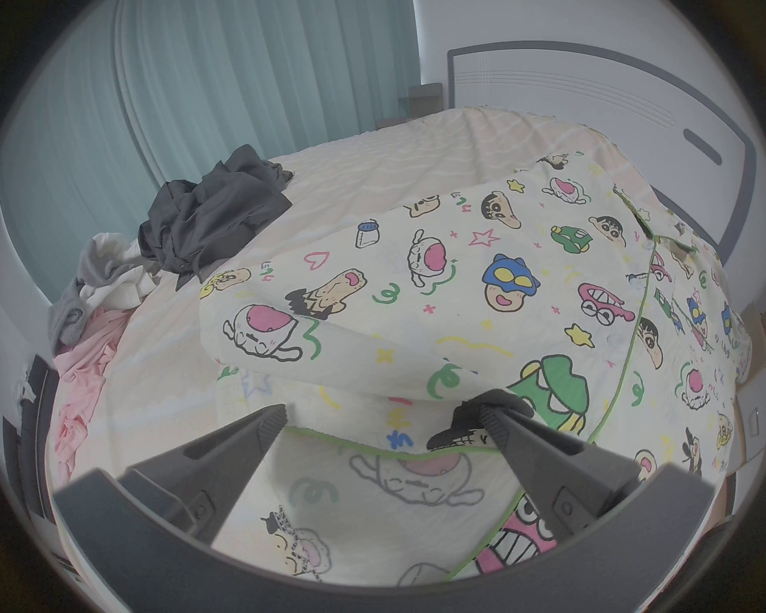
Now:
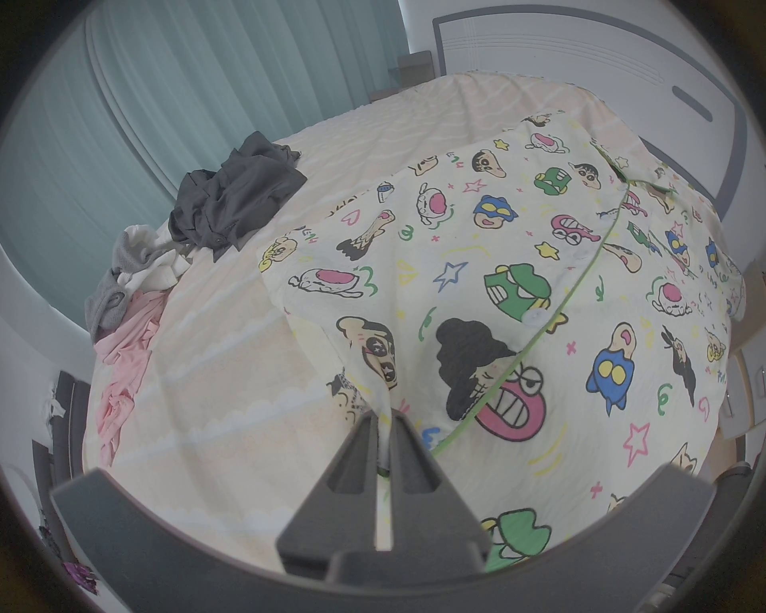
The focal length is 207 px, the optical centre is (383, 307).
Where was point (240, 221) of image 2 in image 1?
[205, 248]
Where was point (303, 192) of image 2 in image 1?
[282, 221]
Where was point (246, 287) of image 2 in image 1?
[195, 336]
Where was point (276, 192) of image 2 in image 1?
[251, 218]
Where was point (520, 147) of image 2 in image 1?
[536, 190]
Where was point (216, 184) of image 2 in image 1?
[191, 200]
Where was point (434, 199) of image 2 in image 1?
[431, 251]
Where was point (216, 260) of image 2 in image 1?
[178, 288]
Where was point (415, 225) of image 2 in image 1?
[403, 285]
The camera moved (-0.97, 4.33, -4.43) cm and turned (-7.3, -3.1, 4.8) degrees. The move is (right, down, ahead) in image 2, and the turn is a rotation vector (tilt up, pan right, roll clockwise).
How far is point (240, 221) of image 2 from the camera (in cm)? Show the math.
In image 1: (205, 248)
Lens distortion: too large to triangulate
Estimated depth ≈ 25.4 cm
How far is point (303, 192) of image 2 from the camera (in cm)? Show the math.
In image 1: (282, 221)
Lens distortion: too large to triangulate
Estimated depth ≈ 29.8 cm
